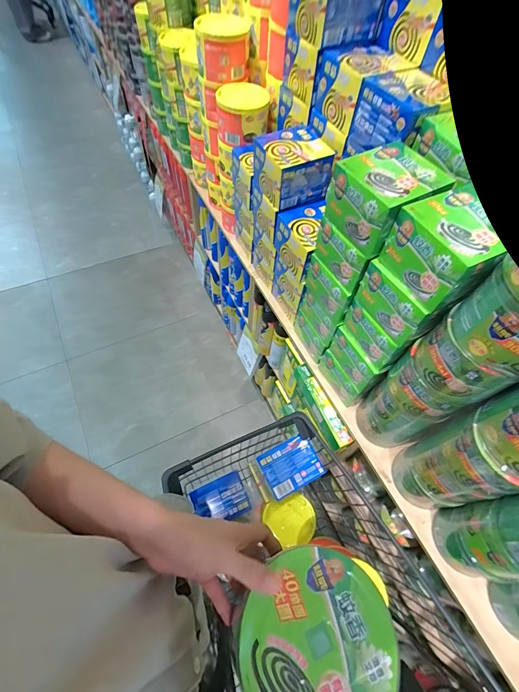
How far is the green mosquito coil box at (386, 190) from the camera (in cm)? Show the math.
Edge pixels: (336, 228), (417, 153)
Real span ≈ 18.7 cm
Apparent span = √((417 − 336)² + (228 − 153)²) = 110 px
Focal length ≈ 320 px
Depth = focal length × real span ÷ apparent span = 320 × 18.7 ÷ 110 = 54.4 cm
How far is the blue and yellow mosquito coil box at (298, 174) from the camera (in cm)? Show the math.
Edge pixels: (290, 128), (289, 209)
Real span ≈ 19.0 cm
Apparent span = √((290 − 289)² + (209 − 128)²) = 81 px
Depth = focal length × real span ÷ apparent span = 320 × 19.0 ÷ 81 = 75.1 cm
